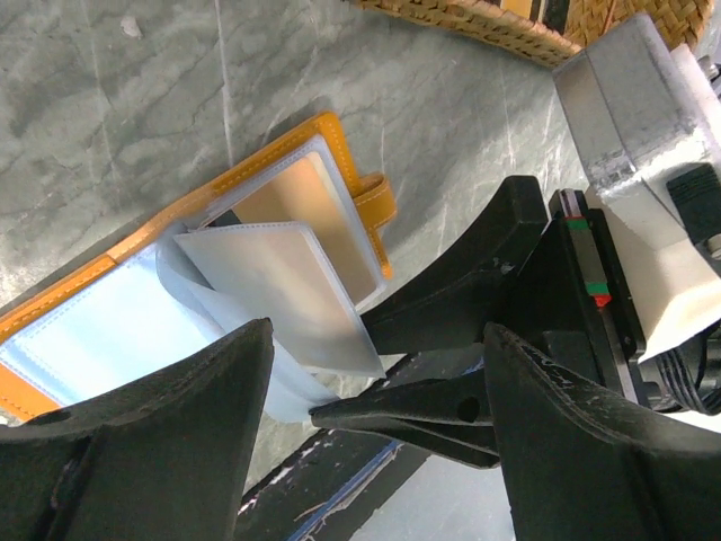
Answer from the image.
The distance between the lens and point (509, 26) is 17.4cm.
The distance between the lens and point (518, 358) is 10.7cm.
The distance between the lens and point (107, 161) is 16.6cm.
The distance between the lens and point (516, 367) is 10.8cm.
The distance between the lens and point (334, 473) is 32.2cm.
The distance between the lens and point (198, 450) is 9.7cm.
